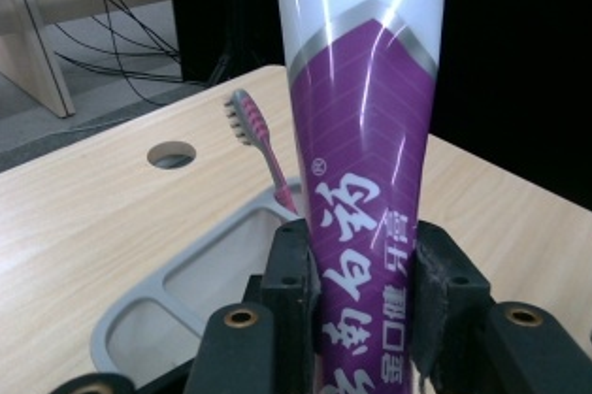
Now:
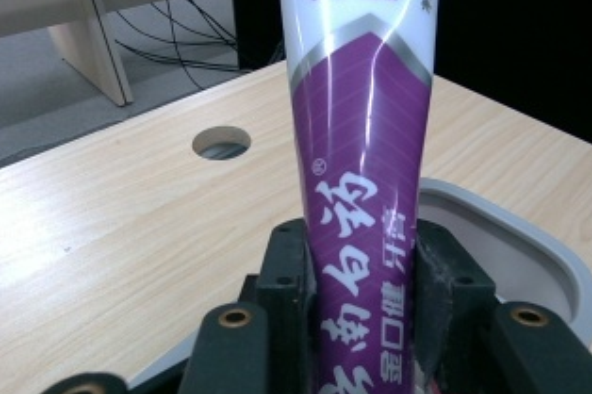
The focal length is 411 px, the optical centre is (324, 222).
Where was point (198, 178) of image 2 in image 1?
[153, 184]
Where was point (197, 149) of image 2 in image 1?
[151, 161]
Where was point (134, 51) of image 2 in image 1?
[74, 63]
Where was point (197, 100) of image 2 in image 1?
[149, 119]
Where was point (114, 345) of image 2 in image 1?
[95, 310]
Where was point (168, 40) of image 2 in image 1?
[110, 51]
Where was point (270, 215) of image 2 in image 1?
[211, 215]
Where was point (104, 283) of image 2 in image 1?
[83, 267]
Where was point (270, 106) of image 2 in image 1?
[212, 123]
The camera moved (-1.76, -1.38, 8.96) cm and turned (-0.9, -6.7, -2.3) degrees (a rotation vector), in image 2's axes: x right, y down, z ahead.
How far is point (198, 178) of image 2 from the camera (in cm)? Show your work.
Match in image 1: (153, 184)
Lens distortion: small
Without the rotation = (153, 184) rotated by (0.9, 6.7, 2.3) degrees = (208, 173)
Shift in x = 208 − 198 = 10 px
Pixels from centre = 208 − 324 = -116 px
Depth = (focal length × move right − pixels from centre × move ahead) ÷ shift = (411 × (-1.76) − (-116) × 8.96) ÷ 10 = (-723.36 − (-1039.36)) ÷ 10 = 316 ÷ 10 = 31.6 cm
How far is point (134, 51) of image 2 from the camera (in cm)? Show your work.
Match in image 1: (74, 63)
Lens distortion: small
Without the rotation = (74, 63) rotated by (0.9, 6.7, 2.3) degrees = (141, 57)
Shift in x = 141 − 134 = 7 px, too small to triangulate
Depth by eye ≈ 175.7 cm
